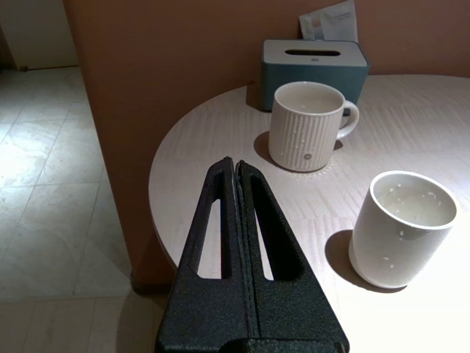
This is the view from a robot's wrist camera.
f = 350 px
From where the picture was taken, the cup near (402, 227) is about 294 millimeters away.
